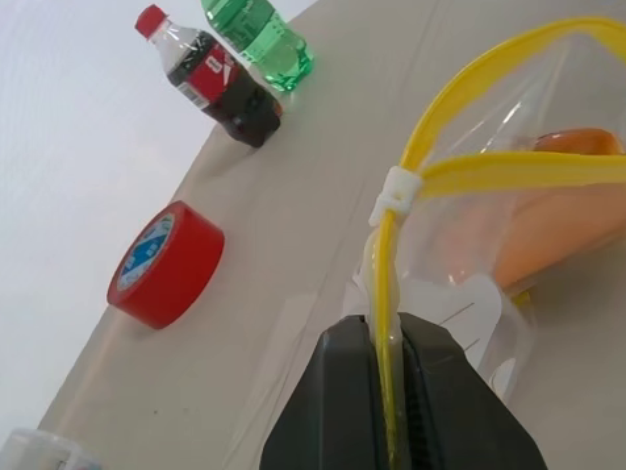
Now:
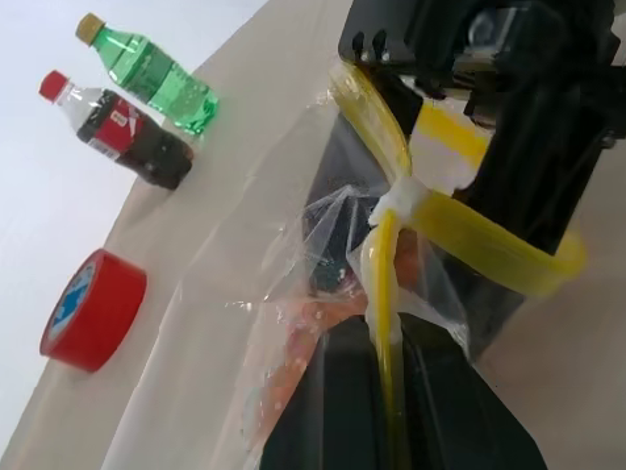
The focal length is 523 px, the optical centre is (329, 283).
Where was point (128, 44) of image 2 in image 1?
out of view
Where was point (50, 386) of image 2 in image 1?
[110, 336]
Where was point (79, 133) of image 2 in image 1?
[170, 76]
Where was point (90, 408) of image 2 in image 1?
[153, 367]
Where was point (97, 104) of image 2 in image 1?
[193, 47]
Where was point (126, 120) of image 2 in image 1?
[221, 67]
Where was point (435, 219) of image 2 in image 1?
moved
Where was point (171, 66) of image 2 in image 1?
[272, 15]
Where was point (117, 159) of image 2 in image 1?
[205, 109]
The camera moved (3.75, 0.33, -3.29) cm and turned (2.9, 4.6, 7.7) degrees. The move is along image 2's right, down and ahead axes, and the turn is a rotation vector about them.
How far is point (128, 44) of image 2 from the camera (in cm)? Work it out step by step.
Same point in image 1: out of view, so can't triangulate
Estimated depth ~ 55.7 cm
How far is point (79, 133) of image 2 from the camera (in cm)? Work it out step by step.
Same point in image 1: (170, 76)
Lens distortion: small
With the camera's turn undone = (170, 76) rotated by (-2.9, -4.6, -7.7) degrees = (101, 126)
Parallax in x = 101 - 79 = 22 px
Pixels from centre = 101 - 329 = -228 px
Depth = (focal length * move right - pixels from centre * move ahead) / parallax = (523 * 3.75 - (-228) * (-3.29)) / 22 = (1961.25 - 750.12) / 22 = 1211.13 / 22 = 55.1 cm
